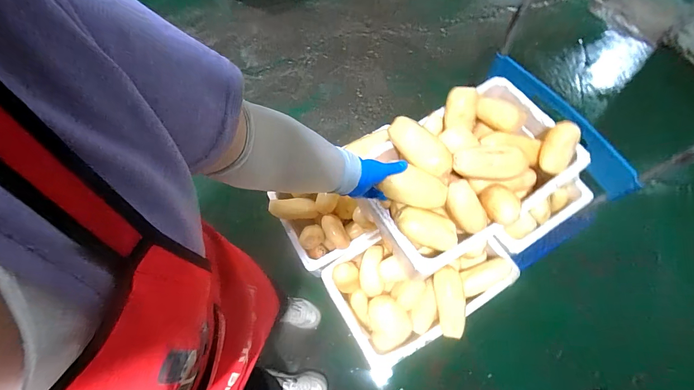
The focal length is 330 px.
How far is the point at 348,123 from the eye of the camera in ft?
5.074

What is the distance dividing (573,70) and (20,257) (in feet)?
6.471

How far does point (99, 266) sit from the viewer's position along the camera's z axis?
182 mm

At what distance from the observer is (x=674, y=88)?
166.2 centimetres

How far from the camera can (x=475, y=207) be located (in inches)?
26.53

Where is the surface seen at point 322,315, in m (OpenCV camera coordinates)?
(-0.093, 0.452, 1.219)

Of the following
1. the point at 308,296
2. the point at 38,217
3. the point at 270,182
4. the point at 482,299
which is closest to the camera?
the point at 38,217

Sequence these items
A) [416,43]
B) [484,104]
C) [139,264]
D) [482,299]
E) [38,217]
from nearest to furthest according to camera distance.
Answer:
[38,217]
[139,264]
[484,104]
[482,299]
[416,43]

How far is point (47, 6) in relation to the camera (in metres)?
0.157

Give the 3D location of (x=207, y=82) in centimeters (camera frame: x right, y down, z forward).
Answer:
(-11.5, -9.2, 26.7)

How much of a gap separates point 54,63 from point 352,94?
1.565 metres

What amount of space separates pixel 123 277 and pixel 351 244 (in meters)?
0.793

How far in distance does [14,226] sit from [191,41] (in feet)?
0.554

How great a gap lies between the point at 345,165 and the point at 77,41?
359mm

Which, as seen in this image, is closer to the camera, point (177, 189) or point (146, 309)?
point (146, 309)

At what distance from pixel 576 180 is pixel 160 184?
1.071m

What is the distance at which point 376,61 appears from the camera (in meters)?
1.680

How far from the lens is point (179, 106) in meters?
0.262

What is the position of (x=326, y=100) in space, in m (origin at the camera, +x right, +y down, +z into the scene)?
(-0.105, -0.486, 1.683)

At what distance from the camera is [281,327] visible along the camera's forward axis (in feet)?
3.921

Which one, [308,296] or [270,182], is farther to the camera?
[308,296]

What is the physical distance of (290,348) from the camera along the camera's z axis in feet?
3.920

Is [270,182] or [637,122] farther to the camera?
[637,122]
